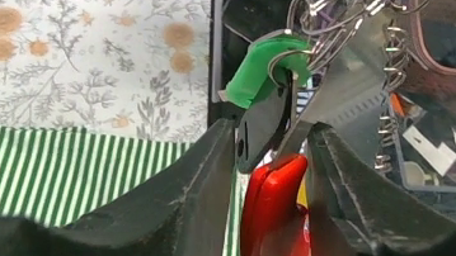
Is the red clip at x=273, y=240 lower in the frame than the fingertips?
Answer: Yes
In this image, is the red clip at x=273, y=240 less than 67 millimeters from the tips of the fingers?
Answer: Yes
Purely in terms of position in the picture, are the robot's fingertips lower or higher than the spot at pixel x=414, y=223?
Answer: Higher
